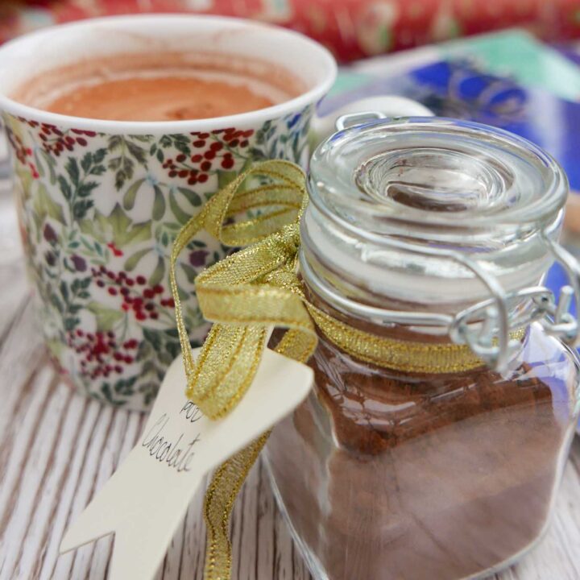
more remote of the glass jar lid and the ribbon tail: the ribbon tail
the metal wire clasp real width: 29 mm
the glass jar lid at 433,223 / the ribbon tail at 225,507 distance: 91 mm
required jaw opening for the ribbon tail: 7 mm
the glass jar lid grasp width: 56 mm
